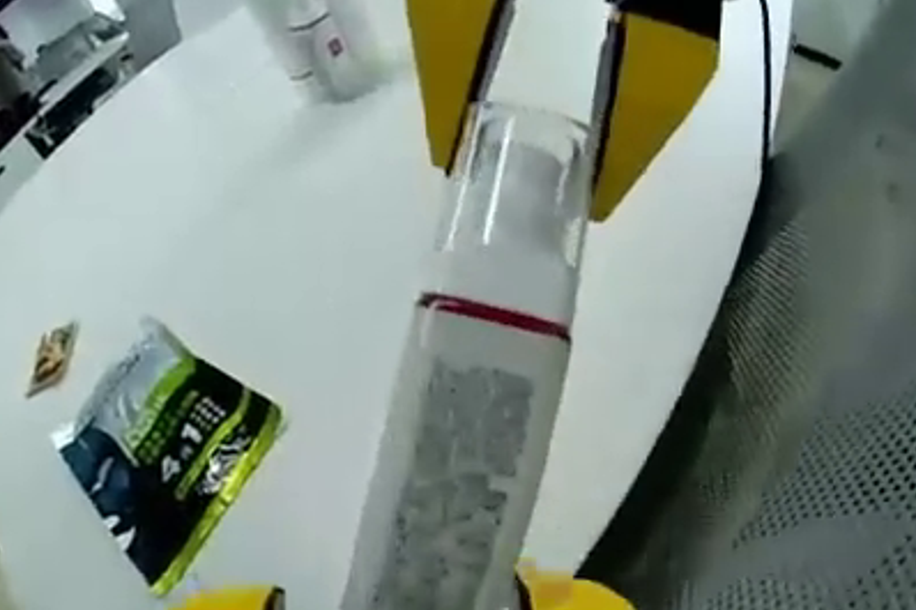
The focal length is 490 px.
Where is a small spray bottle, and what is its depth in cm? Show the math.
Pixel: (472, 410)
Opposite edges: (393, 404), (547, 441)
Size in pixels = sqrt((547 - 393)**2 + (441 - 404)**2) = 158 px
Real size ~ 2.5 cm
Distance = focal length * real size / size in pixels = 490 * 2.5 / 158 = 7.8 cm
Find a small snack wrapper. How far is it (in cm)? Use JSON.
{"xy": [166, 440], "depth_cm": 24.7}
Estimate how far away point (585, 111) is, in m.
0.284
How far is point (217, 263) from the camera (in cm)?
31.9
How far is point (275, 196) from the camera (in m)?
0.338
